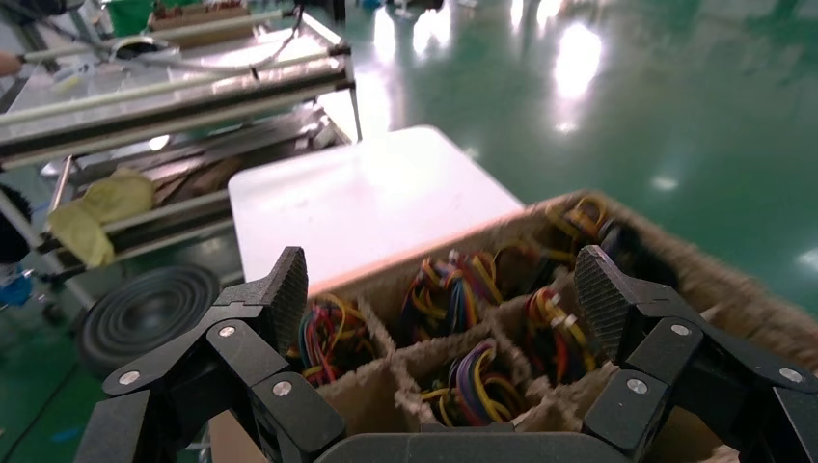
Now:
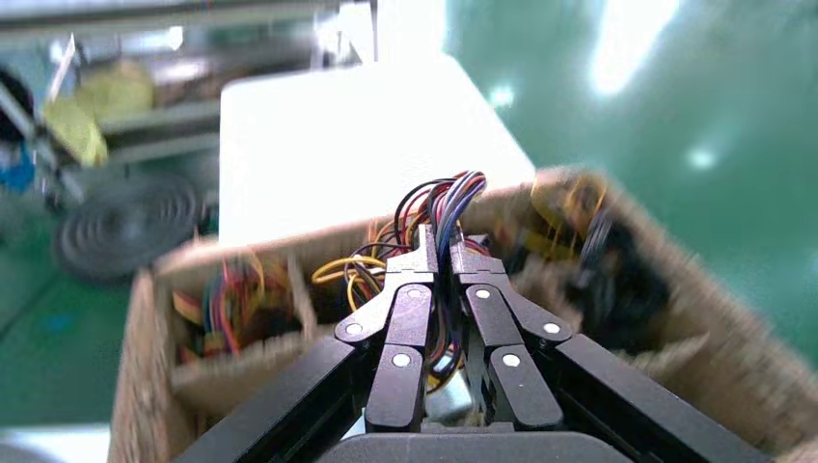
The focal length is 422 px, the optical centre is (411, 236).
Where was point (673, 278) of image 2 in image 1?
[678, 260]
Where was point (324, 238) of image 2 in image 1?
[384, 274]
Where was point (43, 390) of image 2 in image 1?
out of view
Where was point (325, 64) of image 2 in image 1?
[311, 148]
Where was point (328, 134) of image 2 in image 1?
[334, 203]
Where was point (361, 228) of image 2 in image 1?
[413, 260]
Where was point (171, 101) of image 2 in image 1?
[168, 198]
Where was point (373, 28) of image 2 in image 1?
[355, 112]
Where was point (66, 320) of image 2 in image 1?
[73, 432]
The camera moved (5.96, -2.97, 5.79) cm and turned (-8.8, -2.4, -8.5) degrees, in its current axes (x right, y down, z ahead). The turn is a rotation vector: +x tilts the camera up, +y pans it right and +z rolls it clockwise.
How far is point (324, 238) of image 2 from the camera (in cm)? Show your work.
Same point in image 1: (384, 274)
Lens distortion: small
Without the rotation = (384, 274) rotated by (8.8, 2.4, 8.5) degrees = (401, 206)
Disparity in x = 401 - 324 = 77 px
Pixels from centre = 401 - 411 = -10 px
Depth = (focal length * move right - pixels from centre * move ahead) / disparity = (422 * 5.96 - (-10) * 5.79) / 77 = (2515.12 - (-57.9)) / 77 = 2573.02 / 77 = 33.4 cm
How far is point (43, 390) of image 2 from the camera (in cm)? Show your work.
Same point in image 1: out of view, so can't triangulate
Estimated depth: about 118.7 cm
